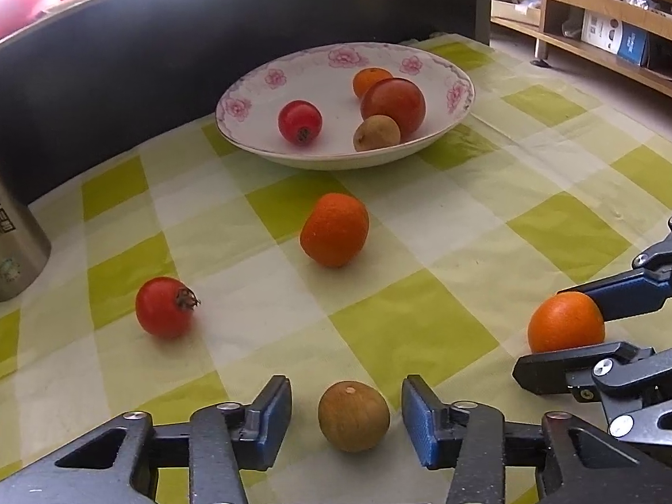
Q: need width of the loose mandarin at (334,229)
(A) 14 mm
(B) 29 mm
A: B
Q: distance from the wooden TV cabinet at (667,32) to the orange at (567,322)?
(A) 1125 mm
(B) 232 mm
(C) 393 mm
(D) 665 mm
A: A
Q: Planning a pinch grasp: is the small brown fruit at (353,416) narrower than the 51 mm finger gap?
(A) Yes
(B) No
A: A
Q: Find the depth of the loose mandarin at (334,229).
(A) 197 mm
(B) 371 mm
(C) 56 mm
(D) 105 mm
A: A
Q: Distance of the red tomato at (163,306) relative to the small brown fruit at (353,416)?
(A) 208 mm
(B) 100 mm
A: B
Q: Which one is deeper in the image, the orange at (567,322) or the flowered plate at (247,118)?
(A) the flowered plate
(B) the orange
A: A
